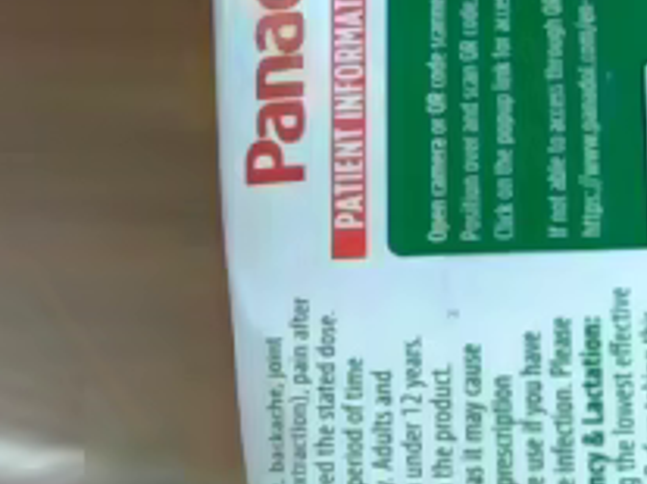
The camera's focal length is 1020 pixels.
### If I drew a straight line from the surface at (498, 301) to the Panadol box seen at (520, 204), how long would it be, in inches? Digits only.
0.3

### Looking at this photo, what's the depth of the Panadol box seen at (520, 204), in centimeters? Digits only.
7.4

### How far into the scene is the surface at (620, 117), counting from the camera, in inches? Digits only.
2.8

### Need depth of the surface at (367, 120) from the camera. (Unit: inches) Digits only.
3.0

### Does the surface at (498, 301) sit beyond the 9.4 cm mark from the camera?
nope

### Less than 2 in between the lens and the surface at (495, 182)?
nope

